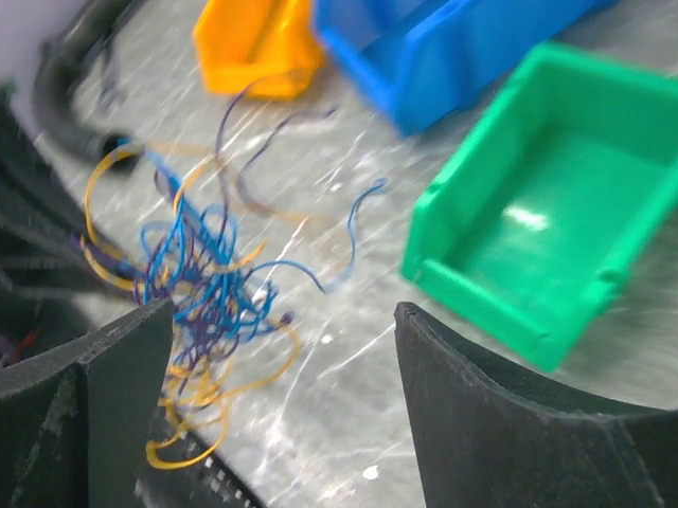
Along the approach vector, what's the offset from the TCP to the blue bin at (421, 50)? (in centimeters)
Approximately 23.5 centimeters.
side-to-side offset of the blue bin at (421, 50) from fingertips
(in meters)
Right by 0.090 meters.
